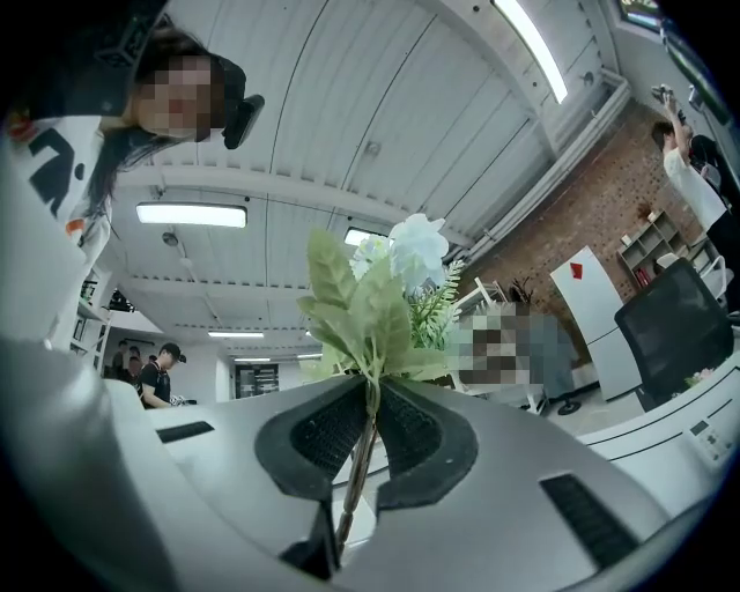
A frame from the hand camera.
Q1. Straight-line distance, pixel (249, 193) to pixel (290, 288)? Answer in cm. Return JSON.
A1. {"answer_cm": 177.8}

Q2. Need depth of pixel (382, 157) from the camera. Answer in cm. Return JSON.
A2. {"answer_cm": 145.4}

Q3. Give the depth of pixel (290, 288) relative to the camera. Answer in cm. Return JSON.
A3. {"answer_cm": 289.1}

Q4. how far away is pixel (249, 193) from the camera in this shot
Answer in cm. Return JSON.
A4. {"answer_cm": 139.0}

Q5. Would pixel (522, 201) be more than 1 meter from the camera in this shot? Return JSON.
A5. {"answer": true}

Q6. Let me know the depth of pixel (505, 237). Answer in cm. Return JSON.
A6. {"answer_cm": 232.9}

